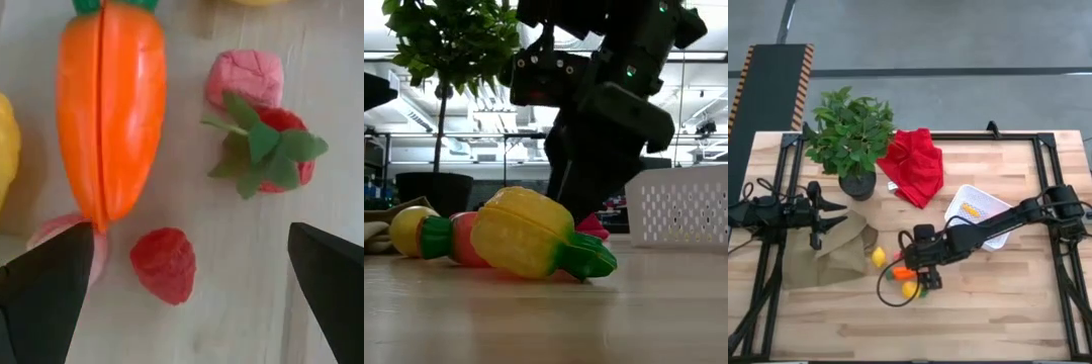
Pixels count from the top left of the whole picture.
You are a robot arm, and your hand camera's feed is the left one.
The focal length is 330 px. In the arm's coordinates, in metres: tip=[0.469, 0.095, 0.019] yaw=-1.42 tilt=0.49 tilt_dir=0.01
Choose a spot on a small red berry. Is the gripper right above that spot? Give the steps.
Small red berry: pixel (163, 265)
Spot straight below the gripper: (191, 235)
Gap right in the image ≈ -0.013 m
Gap up in the image ≈ -0.009 m
Image right, in the arm's axes = (cos(yaw), sin(yaw)) = (cos(-1.42), sin(-1.42)) = (0.150, -0.989)
Image up, in the arm's axes = (-sin(yaw), cos(yaw)) = (0.989, 0.150)
Move = gap right × image right + gap up × image up = -0.013 × (0.150, -0.989) + (-0.009) × (0.989, 0.150) = (-0.011, 0.012) m
New position = tip + move = (0.469, 0.095) + (-0.011, 0.012) = (0.458, 0.107) m
Distance to move = √((-0.011)² + 0.012²) = 0.016 m
Lined up (within 0.02 m)? 0.016 < 0.02, so yes
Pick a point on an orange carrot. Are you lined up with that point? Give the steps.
Orange carrot: pixel (108, 112)
Spot straight below the gripper: (191, 235)
Gap right in the image ≈ -0.030 m
Gap up in the image ≈ 0.036 m
Image right, in the arm's axes = (cos(yaw), sin(yaw)) = (cos(-1.42), sin(-1.42)) = (0.150, -0.989)
Image up, in the arm's axes = (-sin(yaw), cos(yaw)) = (0.989, 0.150)
Move = gap right × image right + gap up × image up = -0.030 × (0.150, -0.989) + 0.036 × (0.989, 0.150) = (0.031, 0.035) m
New position = tip + move = (0.469, 0.095) + (0.031, 0.035) = (0.500, 0.130) m
Distance to move = √(0.031² + 0.035²) = 0.047 m
Lined up (within 0.02 m)? 0.047 ≥ 0.02, so no
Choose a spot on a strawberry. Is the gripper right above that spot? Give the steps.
Strawberry: pixel (267, 152)
Spot straight below the gripper: (191, 235)
Gap right in the image ≈ 0.021 m
Gap up in the image ≈ 0.028 m
Image right, in the arm's axes = (cos(yaw), sin(yaw)) = (cos(-1.42), sin(-1.42)) = (0.150, -0.989)
Image up, in the arm's axes = (-sin(yaw), cos(yaw)) = (0.989, 0.150)
Move = gap right × image right + gap up × image up = 0.021 × (0.150, -0.989) + 0.028 × (0.989, 0.150) = (0.031, -0.017) m
New position = tip + move = (0.469, 0.095) + (0.031, -0.017) = (0.500, 0.078) m
Distance to move = √(0.031² + (-0.017)²) = 0.035 m
Lined up (within 0.02 m)? 0.035 ≥ 0.02, so no
